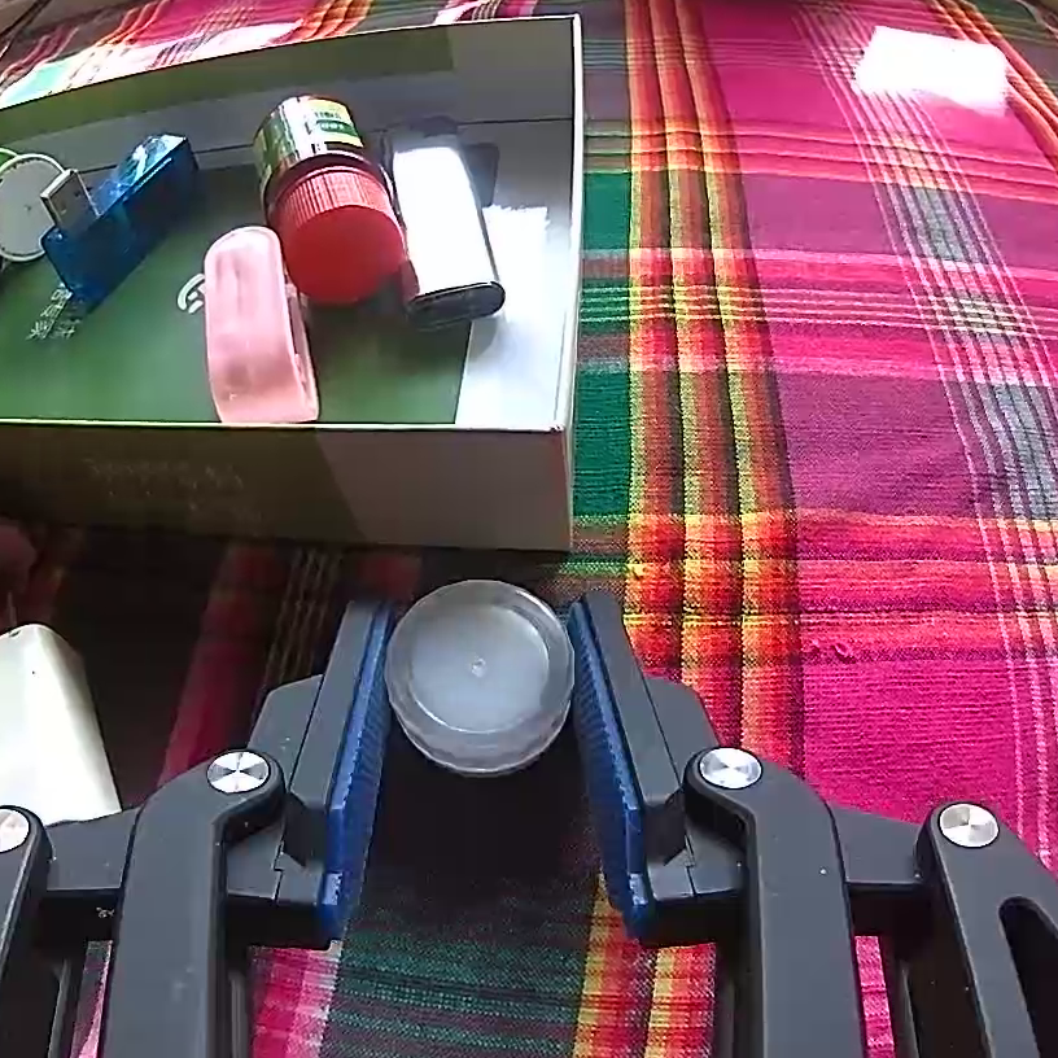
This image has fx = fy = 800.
Q: how wide the red-capped jar is in cm? Roughly is fine. Return JSON.
A: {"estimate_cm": 3}
Q: The translucent round lid at pixel (480, 658) and the red-capped jar: which of them is farther from the lens? Return JSON.
A: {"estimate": "red-capped jar"}
Q: distance from camera to the green box at pixel (437, 434) in cm? Roughly is fine. Return JSON.
A: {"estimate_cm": 12}
